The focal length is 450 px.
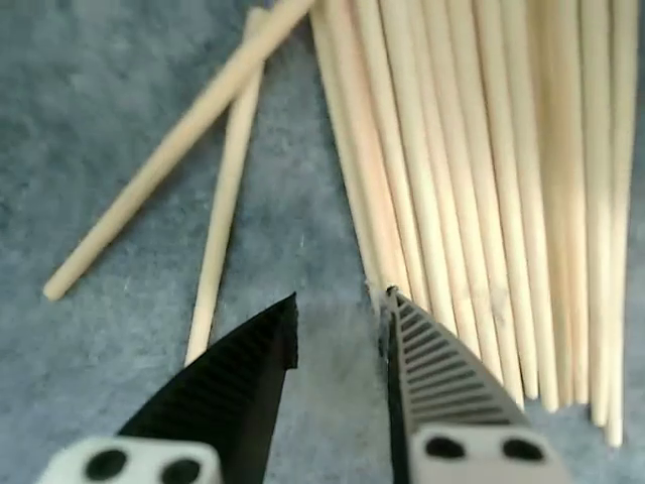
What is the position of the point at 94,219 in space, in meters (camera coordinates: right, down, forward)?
(-0.065, -0.006, 0.130)

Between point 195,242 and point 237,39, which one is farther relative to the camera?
point 195,242

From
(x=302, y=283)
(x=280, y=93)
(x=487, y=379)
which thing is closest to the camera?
(x=487, y=379)

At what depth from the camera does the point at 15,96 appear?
116mm

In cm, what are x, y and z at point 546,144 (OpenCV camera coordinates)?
(5.7, -2.4, 11.6)

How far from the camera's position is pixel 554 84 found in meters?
0.110

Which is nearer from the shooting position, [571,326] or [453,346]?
[453,346]

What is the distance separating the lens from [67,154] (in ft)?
0.399

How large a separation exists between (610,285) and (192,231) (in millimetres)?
121

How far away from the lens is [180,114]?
0.116 metres

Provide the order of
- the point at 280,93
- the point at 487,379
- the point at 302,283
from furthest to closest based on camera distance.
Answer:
the point at 302,283
the point at 280,93
the point at 487,379

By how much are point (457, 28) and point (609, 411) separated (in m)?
0.133

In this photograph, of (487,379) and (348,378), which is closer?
(487,379)

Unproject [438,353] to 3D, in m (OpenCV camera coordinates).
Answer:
(0.026, 0.025, 0.102)

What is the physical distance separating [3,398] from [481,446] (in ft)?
0.539

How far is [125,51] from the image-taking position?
0.110 meters

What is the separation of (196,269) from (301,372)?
0.162 feet

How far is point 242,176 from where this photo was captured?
123 millimetres

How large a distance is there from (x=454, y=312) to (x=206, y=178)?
0.270 ft

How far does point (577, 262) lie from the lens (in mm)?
129

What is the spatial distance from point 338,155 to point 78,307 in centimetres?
9.4

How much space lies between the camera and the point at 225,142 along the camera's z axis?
11.8cm

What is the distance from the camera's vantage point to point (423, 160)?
0.387ft
